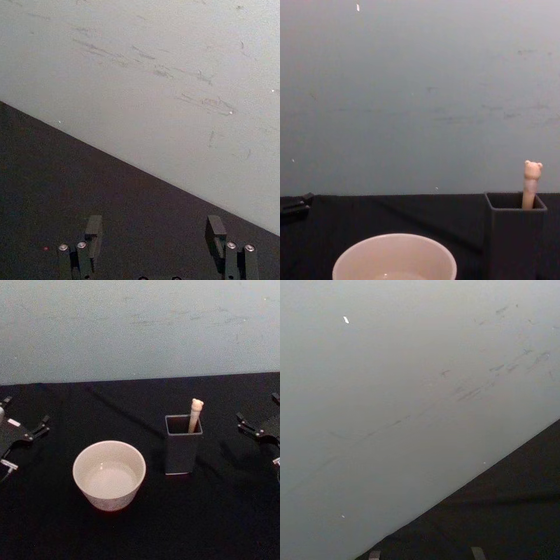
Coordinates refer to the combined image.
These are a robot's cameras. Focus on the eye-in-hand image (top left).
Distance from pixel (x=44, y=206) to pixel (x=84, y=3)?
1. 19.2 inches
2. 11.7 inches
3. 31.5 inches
2
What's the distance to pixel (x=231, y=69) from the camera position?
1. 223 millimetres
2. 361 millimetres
2
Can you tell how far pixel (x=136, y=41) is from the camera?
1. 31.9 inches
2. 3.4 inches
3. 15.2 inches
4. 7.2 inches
3
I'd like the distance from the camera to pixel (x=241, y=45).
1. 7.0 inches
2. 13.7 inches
2
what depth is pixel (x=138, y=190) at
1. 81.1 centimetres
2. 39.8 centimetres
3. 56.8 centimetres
2
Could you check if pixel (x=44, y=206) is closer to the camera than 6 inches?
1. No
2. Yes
1
